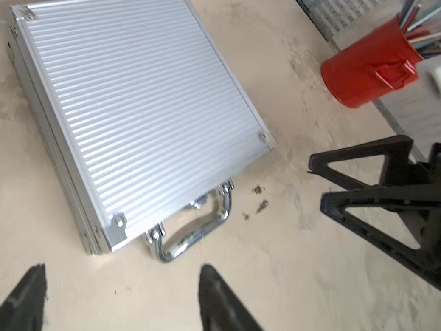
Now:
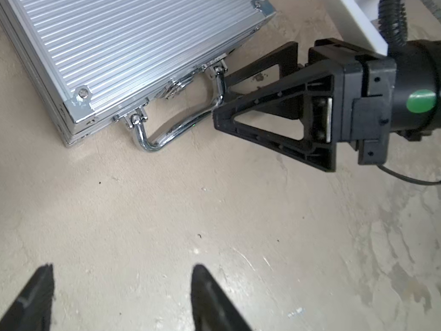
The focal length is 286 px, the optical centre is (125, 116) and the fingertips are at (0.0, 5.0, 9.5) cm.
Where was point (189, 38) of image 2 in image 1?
[208, 167]
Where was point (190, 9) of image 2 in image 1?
[209, 140]
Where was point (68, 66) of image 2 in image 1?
[107, 192]
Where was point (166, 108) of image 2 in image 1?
[177, 218]
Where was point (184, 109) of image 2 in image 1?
[192, 219]
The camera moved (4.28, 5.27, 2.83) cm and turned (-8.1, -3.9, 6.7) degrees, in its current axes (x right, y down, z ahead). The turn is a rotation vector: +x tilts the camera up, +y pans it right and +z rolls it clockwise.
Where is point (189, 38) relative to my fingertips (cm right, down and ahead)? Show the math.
Match in image 1: (208, 167)
Lens distortion: small, but non-square pixels can throw off triangulation
Depth ≈ 22.0 cm
Right of the camera ≈ 4.9 cm
Down from the camera ≈ -5.6 cm
From the fingertips = (right, down, depth) − fingertips = (4.9, -5.6, 22.0) − (0.0, 5.0, 9.5) = (4.9, -10.6, 12.5) cm
Between the fingers? no
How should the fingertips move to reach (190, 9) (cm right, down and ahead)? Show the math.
Match in image 1: (209, 140)
Lens distortion: small, but non-square pixels can throw off triangulation
Depth ≈ 22.9 cm
Right of the camera ≈ 5.3 cm
Down from the camera ≈ -8.0 cm
From the fingertips = (right, down, depth) − fingertips = (5.3, -8.0, 22.9) − (0.0, 5.0, 9.5) = (5.3, -13.0, 13.4) cm
Between the fingers? no
